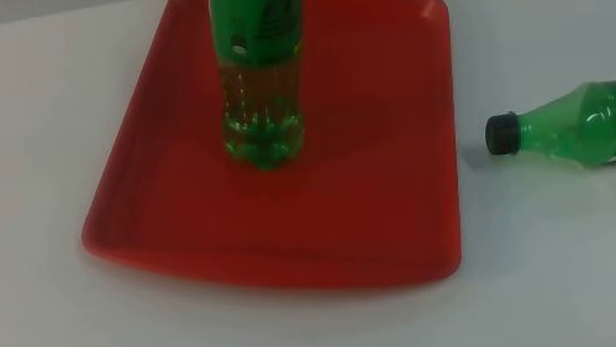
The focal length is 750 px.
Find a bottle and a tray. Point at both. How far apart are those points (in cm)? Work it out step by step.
Bottle: at (609, 121), depth ≈ 54.2 cm
Tray: at (362, 214), depth ≈ 54.1 cm
Difference across the image ≈ 18.7 cm
Depth difference = 54.2 − 54.1 = 0.1 cm
Total distance = √(difference across the image² + depth difference²) = √(18.7² + 0.1²) = 18.7 cm
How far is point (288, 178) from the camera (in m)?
0.562
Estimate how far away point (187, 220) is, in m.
0.531
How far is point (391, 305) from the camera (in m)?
0.492
